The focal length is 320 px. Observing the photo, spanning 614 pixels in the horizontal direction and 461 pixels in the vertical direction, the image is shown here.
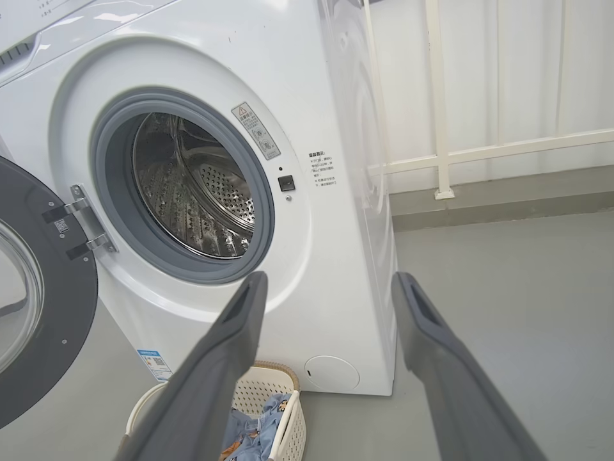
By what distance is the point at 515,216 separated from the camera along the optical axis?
3.567ft

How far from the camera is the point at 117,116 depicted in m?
0.448

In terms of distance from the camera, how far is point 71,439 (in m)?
0.668

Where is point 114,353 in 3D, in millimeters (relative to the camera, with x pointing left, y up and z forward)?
(554, -353, 906)

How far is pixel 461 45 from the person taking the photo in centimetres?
94.4

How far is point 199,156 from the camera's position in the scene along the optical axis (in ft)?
2.492

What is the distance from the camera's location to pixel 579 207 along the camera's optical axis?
3.297ft

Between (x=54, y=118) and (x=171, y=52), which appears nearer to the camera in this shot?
(x=171, y=52)

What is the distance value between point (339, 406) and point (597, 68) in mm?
1142

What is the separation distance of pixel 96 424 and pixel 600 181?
159.3 cm

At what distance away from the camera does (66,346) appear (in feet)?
1.728

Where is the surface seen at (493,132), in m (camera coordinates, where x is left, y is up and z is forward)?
(-0.634, 0.333, 1.044)

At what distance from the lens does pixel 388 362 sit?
53.8 centimetres

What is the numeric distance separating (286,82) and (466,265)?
2.603ft

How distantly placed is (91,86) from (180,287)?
0.346 metres

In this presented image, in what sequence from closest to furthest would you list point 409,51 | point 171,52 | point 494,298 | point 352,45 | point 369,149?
point 171,52
point 352,45
point 369,149
point 494,298
point 409,51

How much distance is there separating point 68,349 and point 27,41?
47.4 cm

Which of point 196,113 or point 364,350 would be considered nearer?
point 196,113

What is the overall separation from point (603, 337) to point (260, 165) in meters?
0.728

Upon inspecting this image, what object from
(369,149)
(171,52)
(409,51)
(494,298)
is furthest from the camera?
(409,51)

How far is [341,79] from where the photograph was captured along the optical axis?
35.9cm

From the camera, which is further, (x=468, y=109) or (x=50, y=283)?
(x=468, y=109)

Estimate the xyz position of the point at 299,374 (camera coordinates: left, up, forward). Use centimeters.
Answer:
(1.6, -27.5, 60.0)
